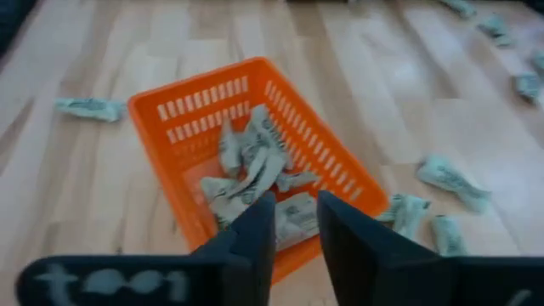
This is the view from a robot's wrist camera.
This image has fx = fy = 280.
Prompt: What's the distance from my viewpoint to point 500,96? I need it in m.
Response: 0.319 meters

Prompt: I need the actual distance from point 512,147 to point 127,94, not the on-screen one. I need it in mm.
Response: 388 millimeters

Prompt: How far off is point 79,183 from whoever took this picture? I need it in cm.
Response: 21.2 centimeters

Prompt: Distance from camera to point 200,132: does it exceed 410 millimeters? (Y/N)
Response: N

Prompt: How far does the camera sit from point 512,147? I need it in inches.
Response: 10.8 inches

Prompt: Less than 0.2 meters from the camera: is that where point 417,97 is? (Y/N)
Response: N

